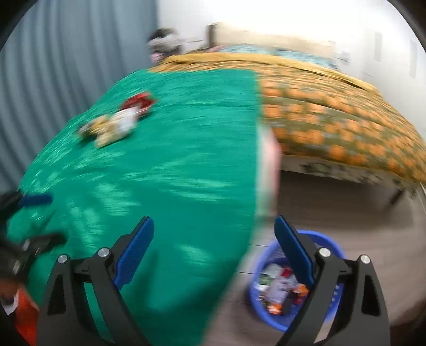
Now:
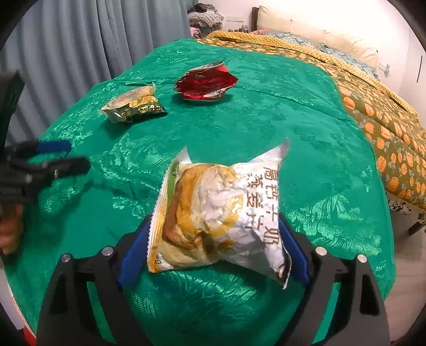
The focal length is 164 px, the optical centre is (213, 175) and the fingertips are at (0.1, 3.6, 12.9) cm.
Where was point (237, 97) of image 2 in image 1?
[159, 112]
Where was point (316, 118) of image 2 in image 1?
[217, 112]
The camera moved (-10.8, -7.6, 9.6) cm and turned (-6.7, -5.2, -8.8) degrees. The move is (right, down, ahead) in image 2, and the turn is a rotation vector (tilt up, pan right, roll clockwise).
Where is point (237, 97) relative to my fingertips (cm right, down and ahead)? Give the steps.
Same point in image 1: (159, 112)
Lens distortion: too large to triangulate
Estimated depth ~ 23.8 cm
Right of the camera ~ 3.9 cm
Down from the camera ~ -12.5 cm
From the fingertips = (right, down, depth) - fingertips = (3.9, -12.5, 23.8) - (0.1, 3.6, 12.9) = (3.8, -16.1, 10.9) cm
Between the fingers? no
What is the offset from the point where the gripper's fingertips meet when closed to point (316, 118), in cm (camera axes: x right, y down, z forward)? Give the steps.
Same point in image 1: (217, 112)
Lens distortion: too large to triangulate
Estimated depth ~ 20.6 cm
Right of the camera ~ 16.0 cm
Down from the camera ~ -9.0 cm
From the fingertips = (right, down, depth) - fingertips = (16.0, -9.0, 20.6) - (0.1, 3.6, 12.9) = (15.9, -12.6, 7.7) cm
Between the fingers? no
